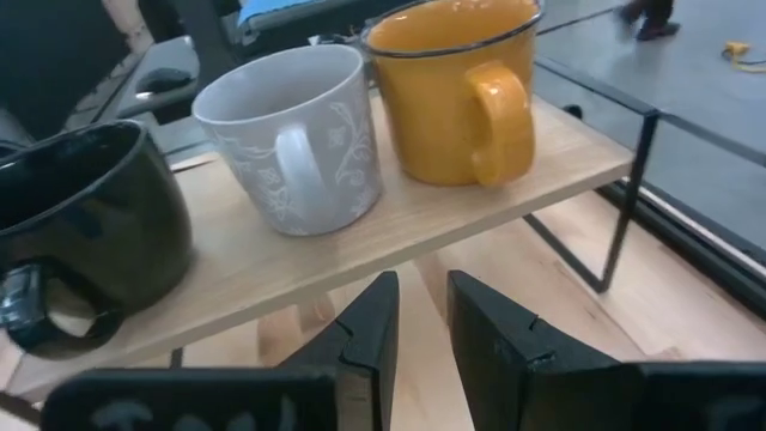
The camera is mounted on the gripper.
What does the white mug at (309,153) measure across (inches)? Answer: about 3.4in
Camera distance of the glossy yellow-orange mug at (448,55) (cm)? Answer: about 19.7cm
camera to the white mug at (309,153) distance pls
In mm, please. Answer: about 173mm
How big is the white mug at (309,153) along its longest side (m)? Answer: about 0.123m
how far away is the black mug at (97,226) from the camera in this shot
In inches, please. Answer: about 7.5in
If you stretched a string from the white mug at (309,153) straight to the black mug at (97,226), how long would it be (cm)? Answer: about 11.4cm
